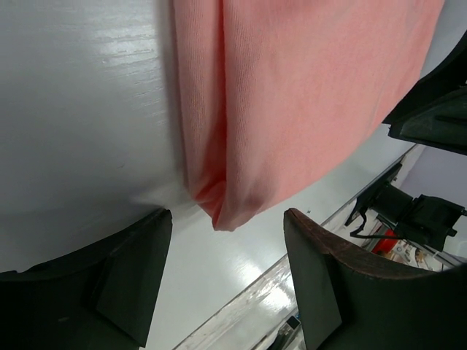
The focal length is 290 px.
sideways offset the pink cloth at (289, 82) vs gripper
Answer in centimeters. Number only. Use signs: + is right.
2.8
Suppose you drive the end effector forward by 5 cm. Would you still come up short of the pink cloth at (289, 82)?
No
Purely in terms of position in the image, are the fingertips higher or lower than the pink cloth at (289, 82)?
Lower
